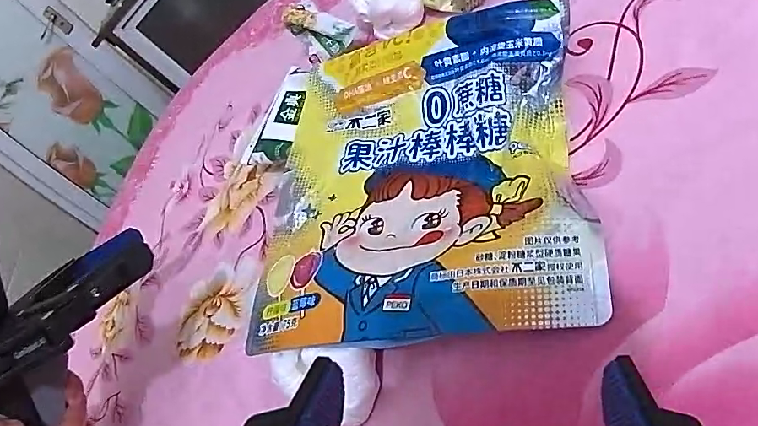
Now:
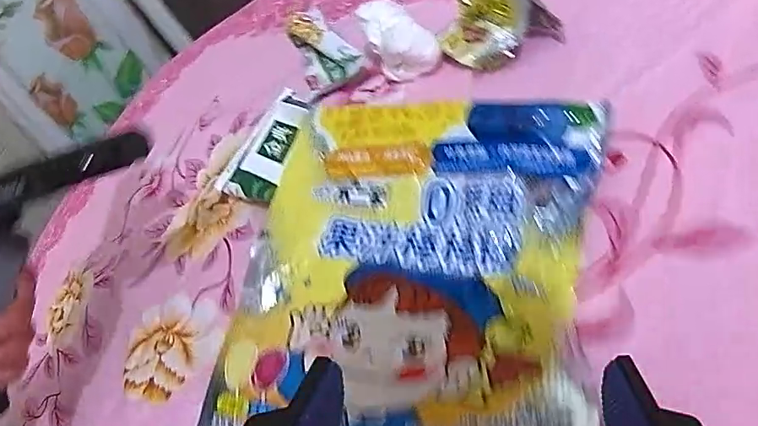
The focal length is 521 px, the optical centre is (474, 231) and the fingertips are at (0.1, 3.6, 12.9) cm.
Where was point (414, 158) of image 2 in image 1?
[409, 76]
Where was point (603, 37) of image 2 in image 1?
out of view
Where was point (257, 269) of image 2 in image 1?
[287, 198]
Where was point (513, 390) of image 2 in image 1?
[522, 226]
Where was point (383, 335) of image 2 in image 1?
[403, 218]
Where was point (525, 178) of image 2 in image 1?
[506, 68]
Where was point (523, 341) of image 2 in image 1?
[525, 189]
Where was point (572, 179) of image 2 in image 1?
[546, 61]
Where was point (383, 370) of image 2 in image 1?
[406, 243]
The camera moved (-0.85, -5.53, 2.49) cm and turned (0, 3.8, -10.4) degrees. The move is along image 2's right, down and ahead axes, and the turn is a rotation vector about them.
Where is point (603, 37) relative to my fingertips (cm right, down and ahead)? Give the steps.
Match in image 1: out of view, so can't triangulate
Depth ~ 30.7 cm
Right of the camera ~ 8.2 cm
Down from the camera ~ -12.3 cm
From the fingertips = (right, down, depth) - fingertips = (8.2, -12.3, 30.7) - (0.1, 3.6, 12.9) = (8.1, -15.9, 17.8) cm
Would the fingertips close on that exact spot? no
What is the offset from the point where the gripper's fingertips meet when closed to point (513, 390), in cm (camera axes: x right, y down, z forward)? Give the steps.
Match in image 1: (522, 226)
Lens distortion: small
Without the rotation = (522, 226) rotated by (0, -3.8, 10.4) degrees = (488, 232)
Shift in y = 232 - 390 = -158 px
Pixels from centre = 232 - 231 = 1 px
Depth = (focal length * move down - pixels from centre * move ahead) / shift = (521 * (-5.53) - 1 * 2.49) / (-158) = (-2881.13 - 2.49) / (-158) = -2883.62 / (-158) = 18.3 cm
Right of the camera ~ 1.4 cm
Down from the camera ~ 5.8 cm
From the fingertips = (right, down, depth) - fingertips = (1.4, 5.8, 18.3) - (0.1, 3.6, 12.9) = (1.3, 2.2, 5.4) cm
Would the fingertips close on that exact spot? no
